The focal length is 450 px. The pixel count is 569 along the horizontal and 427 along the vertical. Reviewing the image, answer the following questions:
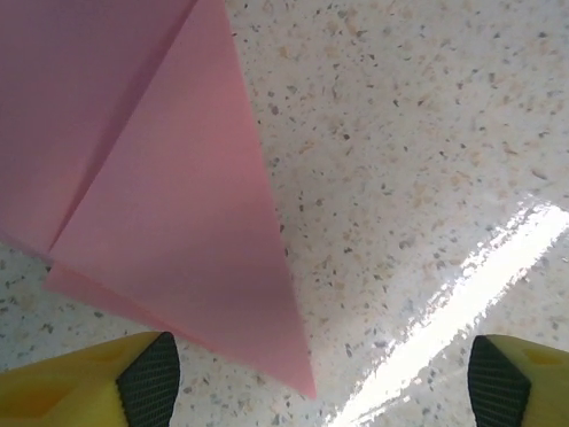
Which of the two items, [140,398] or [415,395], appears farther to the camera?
[415,395]

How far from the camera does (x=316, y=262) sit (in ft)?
0.527

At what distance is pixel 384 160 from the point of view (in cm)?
16.0

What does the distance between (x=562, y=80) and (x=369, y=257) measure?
0.326ft

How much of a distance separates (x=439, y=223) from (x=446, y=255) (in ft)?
0.040

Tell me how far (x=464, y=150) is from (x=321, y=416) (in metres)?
0.109

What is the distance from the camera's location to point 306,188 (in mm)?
160

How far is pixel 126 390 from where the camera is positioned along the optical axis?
7.5 cm

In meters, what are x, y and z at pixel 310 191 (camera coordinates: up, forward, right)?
(0.008, 0.160, 0.009)

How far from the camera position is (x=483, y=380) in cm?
8.5

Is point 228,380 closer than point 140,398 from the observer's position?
No

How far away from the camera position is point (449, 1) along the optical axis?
15.7cm

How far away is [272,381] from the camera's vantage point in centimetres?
16.2

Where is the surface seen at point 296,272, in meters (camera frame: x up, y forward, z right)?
(-0.021, 0.161, 0.005)

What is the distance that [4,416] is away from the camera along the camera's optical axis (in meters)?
0.068

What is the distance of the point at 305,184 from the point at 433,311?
66 mm

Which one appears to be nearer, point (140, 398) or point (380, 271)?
point (140, 398)

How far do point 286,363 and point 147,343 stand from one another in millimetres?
86

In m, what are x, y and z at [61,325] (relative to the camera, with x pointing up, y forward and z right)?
(-0.038, 0.161, -0.077)

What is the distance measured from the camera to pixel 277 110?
0.521 feet

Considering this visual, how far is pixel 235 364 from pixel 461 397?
0.084 m
